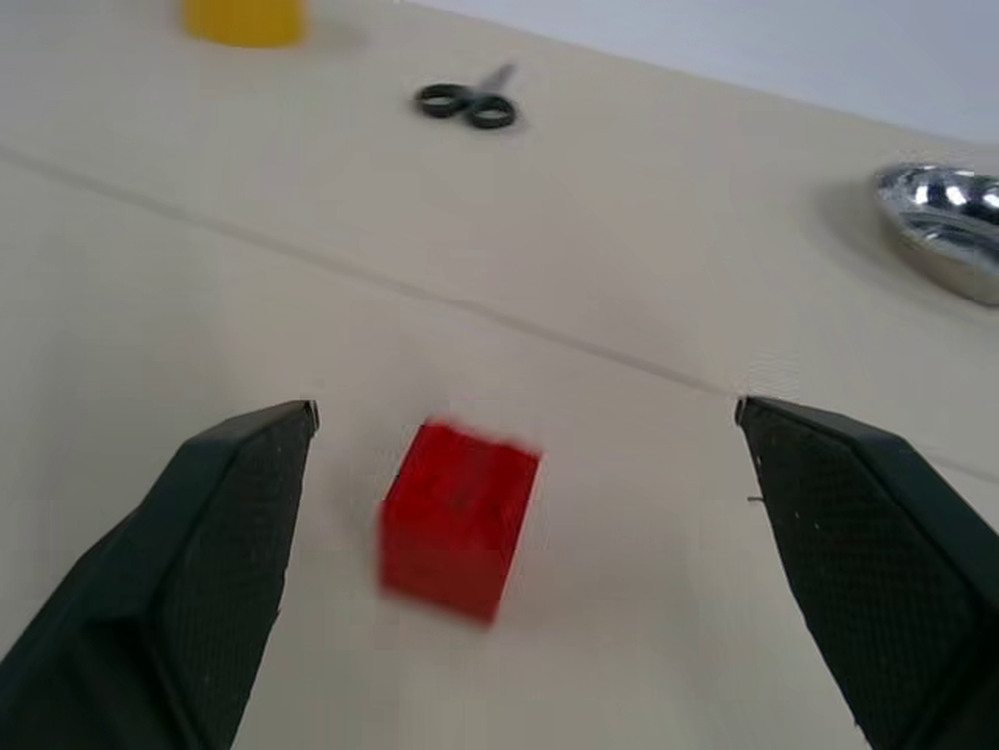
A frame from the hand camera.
Side to side, the width of the red cube seen at 456,517 is about 3.2 centimeters.
